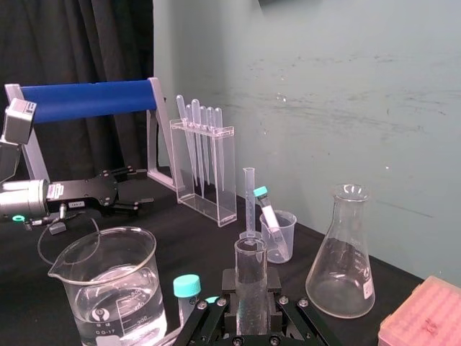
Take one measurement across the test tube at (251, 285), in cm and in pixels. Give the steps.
True size ≈ 1.7 cm
Endpoints: (235, 286), (267, 285)
Size in the image = √((267 - 235)² + (286 - 285)²) = 32 px
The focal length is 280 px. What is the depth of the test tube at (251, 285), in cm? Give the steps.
Depth = focal length · true size / size in the image = 280 · 1.7 / 32 = 14.9 cm
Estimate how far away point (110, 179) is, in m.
0.462
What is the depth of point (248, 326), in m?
0.149
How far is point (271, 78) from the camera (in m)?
0.876
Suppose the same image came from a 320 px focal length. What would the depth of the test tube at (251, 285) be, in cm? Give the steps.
Depth = focal length · true size / size in the image = 320 · 1.7 / 32 = 17.0 cm
